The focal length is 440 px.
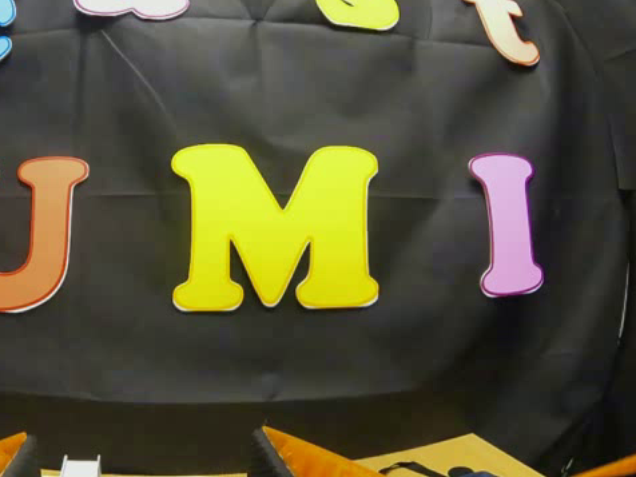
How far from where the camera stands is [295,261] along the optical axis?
64.9 centimetres

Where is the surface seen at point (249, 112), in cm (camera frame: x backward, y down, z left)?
(-63.4, -22.0, 9.5)

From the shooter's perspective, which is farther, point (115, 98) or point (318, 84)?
point (318, 84)

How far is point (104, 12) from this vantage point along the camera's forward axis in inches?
22.85

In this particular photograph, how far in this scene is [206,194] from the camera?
0.600 m

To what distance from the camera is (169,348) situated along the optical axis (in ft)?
1.903

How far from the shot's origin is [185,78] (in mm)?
608

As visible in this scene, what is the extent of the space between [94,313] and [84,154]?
0.272m

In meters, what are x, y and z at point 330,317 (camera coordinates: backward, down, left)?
(-0.676, 0.139, -0.024)

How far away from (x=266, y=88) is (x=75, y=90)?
304mm

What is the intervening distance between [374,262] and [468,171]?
0.270 metres

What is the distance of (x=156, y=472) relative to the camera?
57.7 centimetres

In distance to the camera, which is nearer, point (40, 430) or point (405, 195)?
point (40, 430)

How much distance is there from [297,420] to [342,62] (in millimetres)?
684

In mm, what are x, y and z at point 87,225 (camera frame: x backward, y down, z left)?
(-540, -25, 322)

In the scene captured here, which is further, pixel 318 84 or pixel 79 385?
pixel 318 84

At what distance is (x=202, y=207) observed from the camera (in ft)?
1.960

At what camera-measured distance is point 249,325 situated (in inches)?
24.60

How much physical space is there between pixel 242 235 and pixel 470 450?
0.675 metres

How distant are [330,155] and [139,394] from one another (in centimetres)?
51.1

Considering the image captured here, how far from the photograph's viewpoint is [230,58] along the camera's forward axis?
0.637 metres
